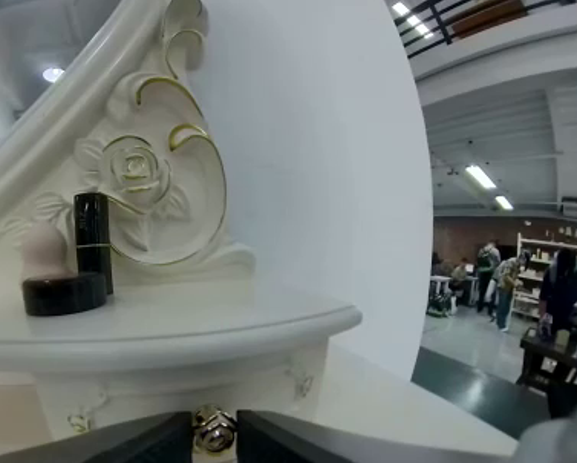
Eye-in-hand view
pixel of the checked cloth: Can't see any checked cloth.
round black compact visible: Yes.
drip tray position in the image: Not found.
